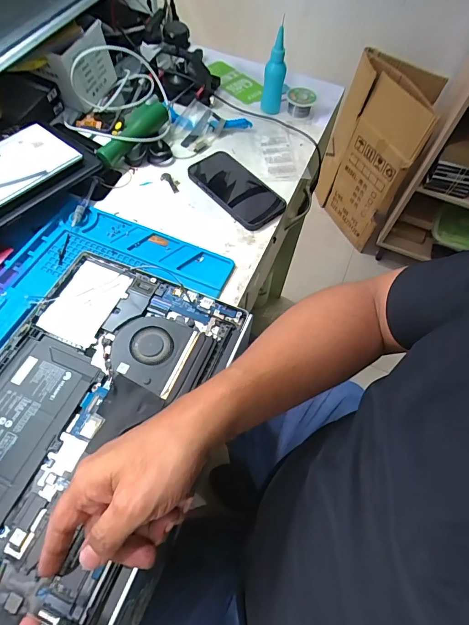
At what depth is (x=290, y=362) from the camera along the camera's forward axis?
322mm

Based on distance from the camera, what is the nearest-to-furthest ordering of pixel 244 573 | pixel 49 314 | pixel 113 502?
pixel 113 502
pixel 244 573
pixel 49 314

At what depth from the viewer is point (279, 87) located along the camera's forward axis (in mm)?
618

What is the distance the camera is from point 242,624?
1.133ft

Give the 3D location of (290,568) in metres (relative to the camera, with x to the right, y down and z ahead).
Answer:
(0.044, 0.198, 0.283)

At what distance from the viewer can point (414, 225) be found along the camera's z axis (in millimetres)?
1286

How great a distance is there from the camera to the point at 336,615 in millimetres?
232

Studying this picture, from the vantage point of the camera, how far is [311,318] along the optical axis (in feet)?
1.15

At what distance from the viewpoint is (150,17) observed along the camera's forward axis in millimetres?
727

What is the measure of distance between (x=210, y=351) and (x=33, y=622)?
0.852 ft

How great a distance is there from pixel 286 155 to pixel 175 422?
18.71 inches

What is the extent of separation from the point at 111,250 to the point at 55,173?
0.12m

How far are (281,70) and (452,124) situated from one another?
0.59 meters

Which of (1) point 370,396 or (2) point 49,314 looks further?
(2) point 49,314

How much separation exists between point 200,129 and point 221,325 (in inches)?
14.61

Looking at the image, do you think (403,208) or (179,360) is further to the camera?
(403,208)

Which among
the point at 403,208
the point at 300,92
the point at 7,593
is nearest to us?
the point at 7,593

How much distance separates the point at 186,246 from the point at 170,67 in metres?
0.41

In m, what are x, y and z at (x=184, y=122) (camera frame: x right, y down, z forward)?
(-0.085, -0.323, 0.618)

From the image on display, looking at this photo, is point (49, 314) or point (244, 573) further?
point (49, 314)

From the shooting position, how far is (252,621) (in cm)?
33.0

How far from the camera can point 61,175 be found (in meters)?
0.49

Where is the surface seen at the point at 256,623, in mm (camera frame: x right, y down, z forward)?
(19, 273, 320)
